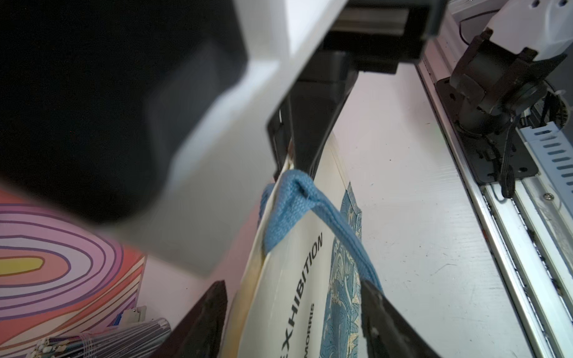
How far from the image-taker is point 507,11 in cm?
20.4

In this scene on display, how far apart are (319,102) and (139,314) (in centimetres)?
61.1

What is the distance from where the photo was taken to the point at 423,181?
34.8 cm

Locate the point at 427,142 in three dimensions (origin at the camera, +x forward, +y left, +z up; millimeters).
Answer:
(367, -252, 62)

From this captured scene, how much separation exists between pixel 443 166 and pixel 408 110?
125 mm

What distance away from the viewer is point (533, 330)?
0.803ft

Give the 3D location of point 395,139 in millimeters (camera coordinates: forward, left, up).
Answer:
(392, -208, 71)

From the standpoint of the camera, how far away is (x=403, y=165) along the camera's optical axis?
370 millimetres

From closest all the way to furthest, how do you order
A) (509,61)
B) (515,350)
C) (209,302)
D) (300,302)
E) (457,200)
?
(209,302) < (300,302) < (509,61) < (515,350) < (457,200)

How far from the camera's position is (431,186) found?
340 mm

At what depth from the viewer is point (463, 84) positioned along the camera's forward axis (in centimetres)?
25.8

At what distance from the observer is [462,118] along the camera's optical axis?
1.056 ft

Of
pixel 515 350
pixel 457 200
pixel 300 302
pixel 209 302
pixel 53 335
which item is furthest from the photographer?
pixel 53 335

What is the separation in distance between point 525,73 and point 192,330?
1.124ft

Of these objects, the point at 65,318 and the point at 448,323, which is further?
the point at 65,318

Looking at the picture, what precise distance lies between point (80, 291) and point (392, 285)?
619mm

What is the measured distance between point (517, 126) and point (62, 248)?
868 millimetres

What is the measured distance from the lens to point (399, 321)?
68 millimetres

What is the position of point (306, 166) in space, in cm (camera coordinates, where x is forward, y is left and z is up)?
(11.3, -1.1, 0.6)

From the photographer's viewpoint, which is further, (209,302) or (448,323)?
(448,323)

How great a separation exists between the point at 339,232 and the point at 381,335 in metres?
0.053

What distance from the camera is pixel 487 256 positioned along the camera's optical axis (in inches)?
11.18

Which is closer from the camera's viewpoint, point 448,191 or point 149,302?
point 448,191
